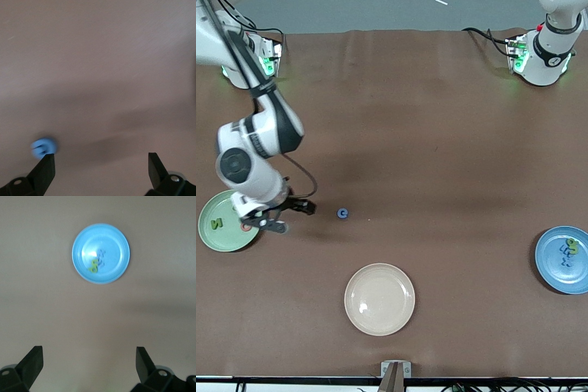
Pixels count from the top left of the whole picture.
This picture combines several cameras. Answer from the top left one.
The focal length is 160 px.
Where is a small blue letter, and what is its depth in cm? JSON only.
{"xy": [43, 147], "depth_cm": 23.3}
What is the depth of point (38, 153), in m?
0.233
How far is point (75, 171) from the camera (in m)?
0.247
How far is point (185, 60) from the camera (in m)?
0.210
